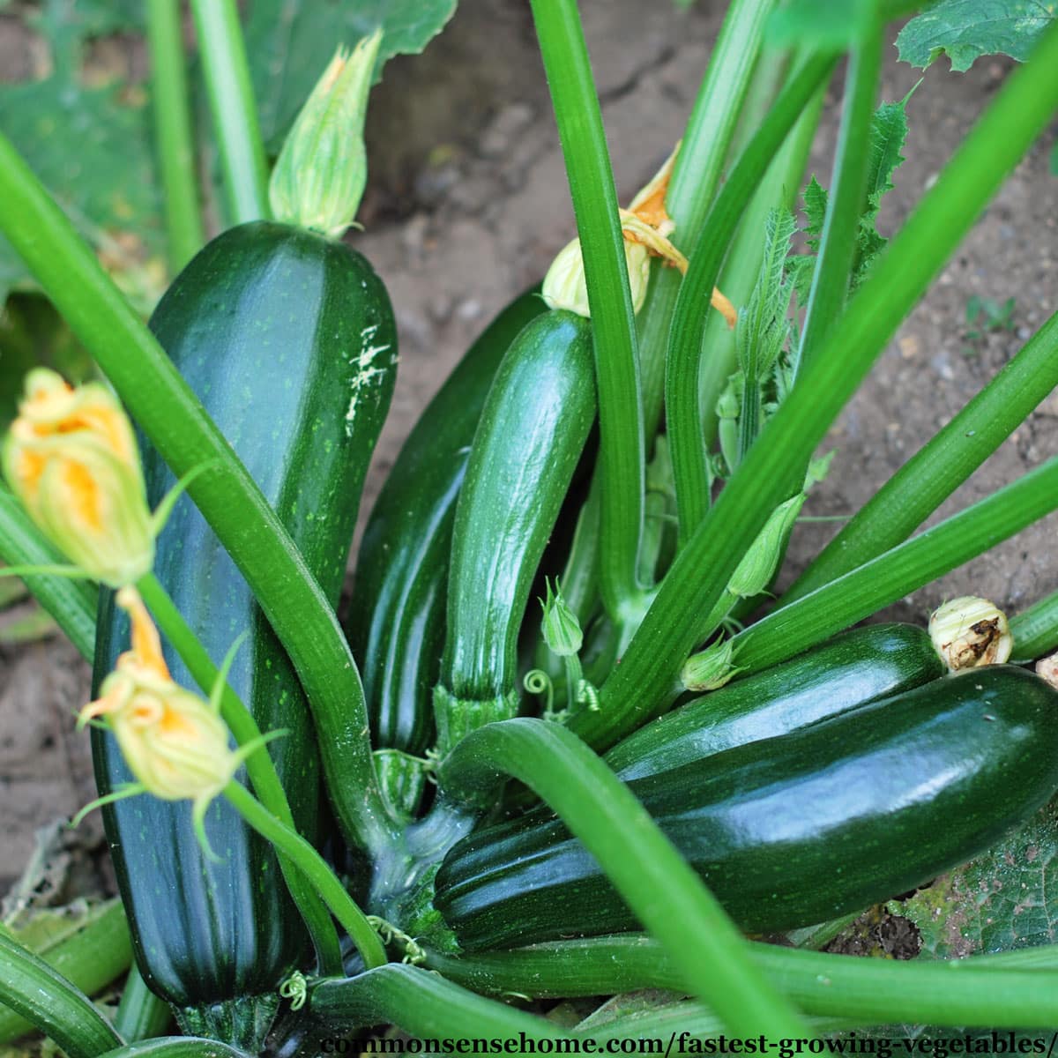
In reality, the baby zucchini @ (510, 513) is 30 millimeters wide.
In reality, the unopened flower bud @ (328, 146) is 27 millimeters wide.
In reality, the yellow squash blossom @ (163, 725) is 38 millimeters wide.
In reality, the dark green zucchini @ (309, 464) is 69 millimeters wide.
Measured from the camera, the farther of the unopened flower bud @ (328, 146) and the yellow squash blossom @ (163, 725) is the unopened flower bud.
